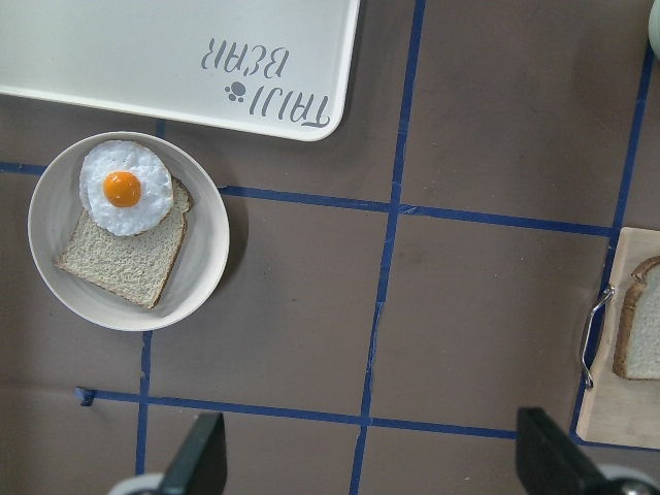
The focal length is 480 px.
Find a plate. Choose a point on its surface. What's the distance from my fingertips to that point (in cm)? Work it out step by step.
Where the fingertips would meet: at (367, 420), depth ≈ 16.0 cm
Plate: at (56, 208), depth ≈ 48.6 cm
Forward = object depth − fingertip depth = 48.6 − 16.0 = 32.6 cm
Right of the fingertips ≈ -29.2 cm
Down from the fingertips ≈ -9.7 cm
Distance = √(forward² + right² + down²) = √(32.6² + (-29.2)² + (-9.7)²) = 44.8 cm
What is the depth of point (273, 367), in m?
0.525
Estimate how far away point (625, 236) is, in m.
0.498
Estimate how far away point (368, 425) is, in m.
0.536
